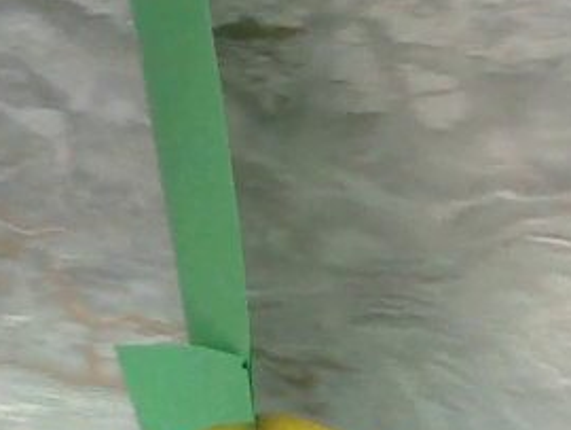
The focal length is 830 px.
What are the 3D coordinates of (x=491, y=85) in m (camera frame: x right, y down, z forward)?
(0.044, -0.028, 0.179)

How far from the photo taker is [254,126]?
0.188 metres

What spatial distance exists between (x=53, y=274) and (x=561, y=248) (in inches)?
4.62

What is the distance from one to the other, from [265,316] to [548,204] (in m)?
0.068

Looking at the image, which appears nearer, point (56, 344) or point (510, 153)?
point (510, 153)

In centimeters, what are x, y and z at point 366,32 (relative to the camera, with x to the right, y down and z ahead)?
(1.8, -4.0, 18.2)

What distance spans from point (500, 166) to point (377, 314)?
0.043m

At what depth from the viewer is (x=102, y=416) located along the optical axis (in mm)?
203

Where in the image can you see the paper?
[172,22]

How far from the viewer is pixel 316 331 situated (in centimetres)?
19.2

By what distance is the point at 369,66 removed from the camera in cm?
18.2

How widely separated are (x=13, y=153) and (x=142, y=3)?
0.049 m

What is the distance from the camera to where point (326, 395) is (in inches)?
7.62

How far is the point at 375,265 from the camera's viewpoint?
0.617 ft

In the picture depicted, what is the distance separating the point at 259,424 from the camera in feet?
0.297

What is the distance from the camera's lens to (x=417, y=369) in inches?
7.46
